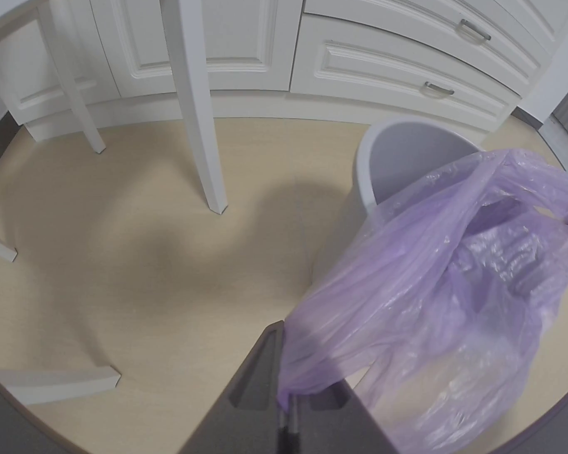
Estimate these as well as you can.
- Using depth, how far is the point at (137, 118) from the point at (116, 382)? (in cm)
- 57.1 cm
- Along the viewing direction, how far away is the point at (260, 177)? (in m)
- 0.428 m
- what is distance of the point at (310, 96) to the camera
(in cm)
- 46.8 cm
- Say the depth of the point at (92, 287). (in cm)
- 28.6 cm
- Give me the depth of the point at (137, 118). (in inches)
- 17.7 in
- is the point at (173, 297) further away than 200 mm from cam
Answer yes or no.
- yes
